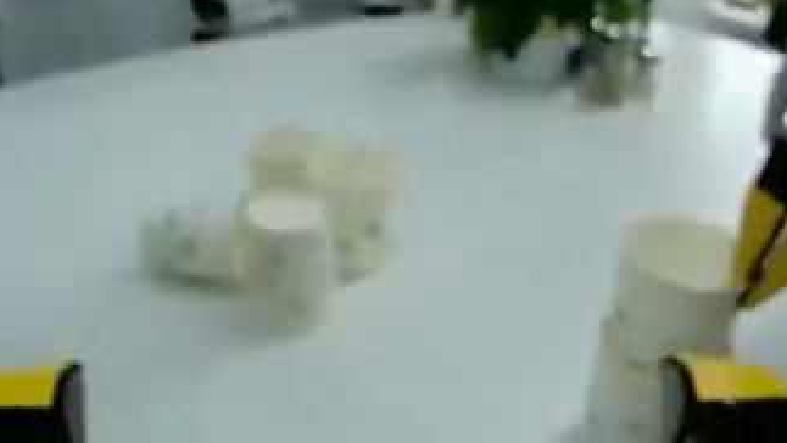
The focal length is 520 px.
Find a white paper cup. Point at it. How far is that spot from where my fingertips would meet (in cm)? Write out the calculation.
Where the fingertips would meet: at (349, 346), depth ≈ 12.4 cm
White paper cup: at (288, 247), depth ≈ 31.6 cm
Ahead = object depth − fingertip depth = 31.6 − 12.4 = 19.2 cm
Right of the fingertips ≈ -4.1 cm
Down from the fingertips ≈ 1.2 cm
Total distance = √(ahead² + right² + down²) = √(19.2² + (-4.1)² + 1.2²) = 19.7 cm
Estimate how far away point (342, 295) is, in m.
0.379
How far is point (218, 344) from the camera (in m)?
0.324
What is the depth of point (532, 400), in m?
0.281
